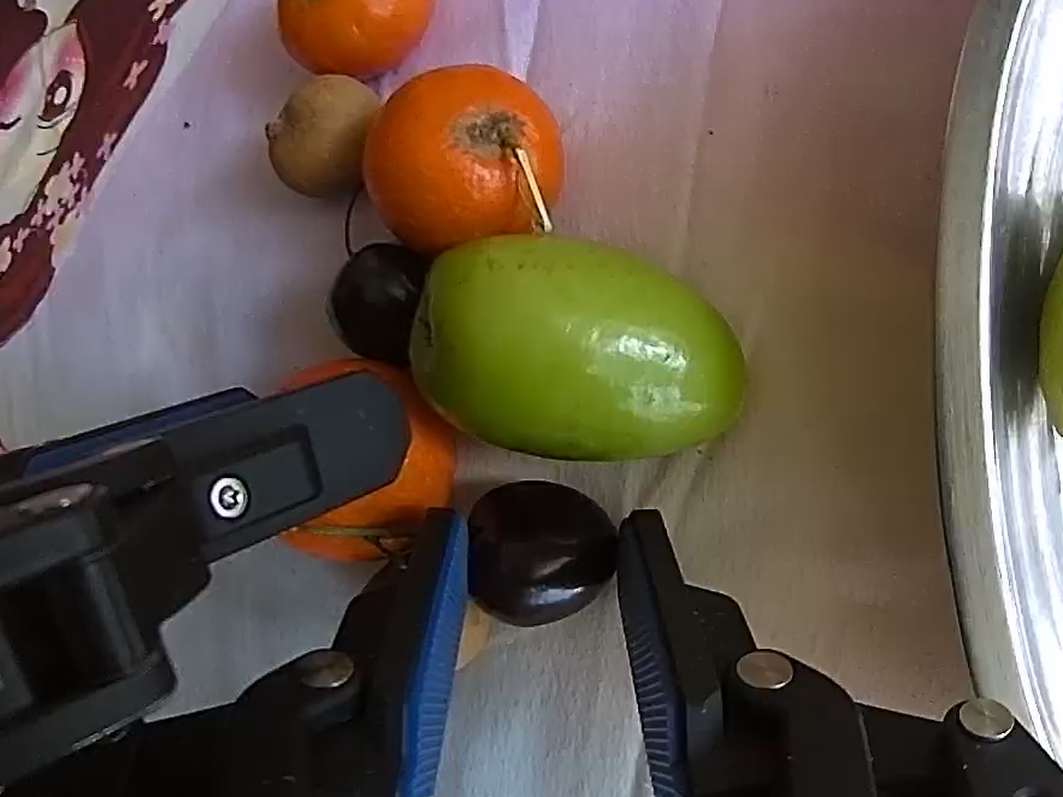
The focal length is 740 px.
Suppose the image is a map with north at the bottom. Is the dark cherry at (543, 542) north of the green fruit at (550, 347)?
Answer: yes
Compared with the dark cherry at (543, 542), does the green fruit at (550, 347) have more room between it and the photo's bottom edge?
Answer: yes
